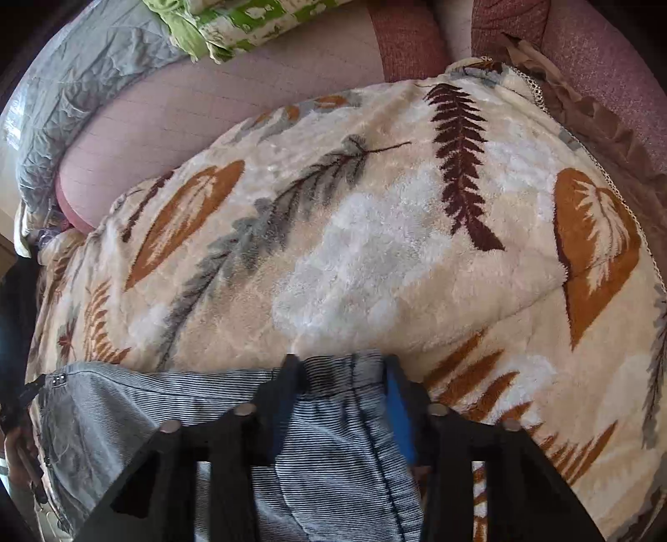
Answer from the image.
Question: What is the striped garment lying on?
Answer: It is lying on the leaf-patterned blanket.

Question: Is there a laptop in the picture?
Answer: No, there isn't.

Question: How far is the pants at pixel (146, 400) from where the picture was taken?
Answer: 13 cm

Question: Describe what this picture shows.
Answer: A gripper is held over a striped blue-grey garment lying on a cream blanket with brown and grey leaf patterns, with pink upholstery and other folded fabrics behind.

